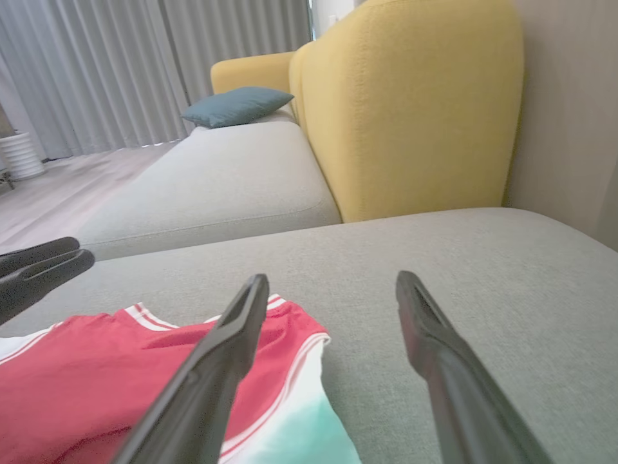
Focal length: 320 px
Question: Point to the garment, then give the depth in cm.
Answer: (76, 381), 21.6 cm

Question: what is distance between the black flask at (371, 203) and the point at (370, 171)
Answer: No black flask in view, so I can't say.

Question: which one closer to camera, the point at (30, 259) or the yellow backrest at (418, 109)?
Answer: Should be the point at (30, 259).

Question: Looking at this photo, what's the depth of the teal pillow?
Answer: Looks like 166.2 cm.

